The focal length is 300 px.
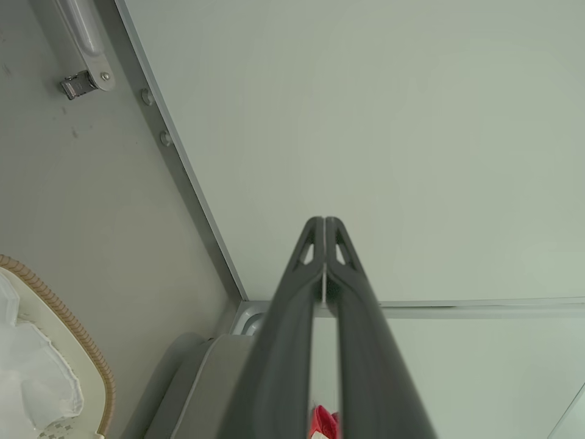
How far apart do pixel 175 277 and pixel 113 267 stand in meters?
0.191

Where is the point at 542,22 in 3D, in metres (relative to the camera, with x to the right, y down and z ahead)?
(0.399, -0.317, 0.420)

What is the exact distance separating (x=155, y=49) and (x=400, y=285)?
81.1 centimetres

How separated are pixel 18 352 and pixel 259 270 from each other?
0.576m

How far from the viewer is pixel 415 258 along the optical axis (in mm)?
755

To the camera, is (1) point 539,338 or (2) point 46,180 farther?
(1) point 539,338

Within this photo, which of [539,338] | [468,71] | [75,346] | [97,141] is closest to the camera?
[75,346]

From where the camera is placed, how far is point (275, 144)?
25.71 inches

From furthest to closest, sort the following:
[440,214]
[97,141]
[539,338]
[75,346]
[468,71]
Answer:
1. [539,338]
2. [440,214]
3. [97,141]
4. [468,71]
5. [75,346]

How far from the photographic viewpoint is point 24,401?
0.394m

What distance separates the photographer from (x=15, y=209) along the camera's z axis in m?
0.446

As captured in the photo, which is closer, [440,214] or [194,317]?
[440,214]

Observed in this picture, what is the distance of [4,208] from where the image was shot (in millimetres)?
433

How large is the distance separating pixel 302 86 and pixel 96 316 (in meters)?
0.577

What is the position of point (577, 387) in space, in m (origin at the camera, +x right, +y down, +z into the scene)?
(0.962, 0.574, 0.906)

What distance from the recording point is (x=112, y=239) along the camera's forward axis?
607 mm

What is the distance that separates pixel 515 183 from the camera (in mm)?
577

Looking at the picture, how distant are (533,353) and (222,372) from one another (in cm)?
92.0

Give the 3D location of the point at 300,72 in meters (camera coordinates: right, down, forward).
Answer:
(0.016, -0.282, 0.558)

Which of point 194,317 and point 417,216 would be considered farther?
point 194,317

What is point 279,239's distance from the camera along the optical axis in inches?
31.84

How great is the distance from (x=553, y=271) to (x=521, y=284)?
0.079m

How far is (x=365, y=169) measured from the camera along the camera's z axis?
2.109 ft
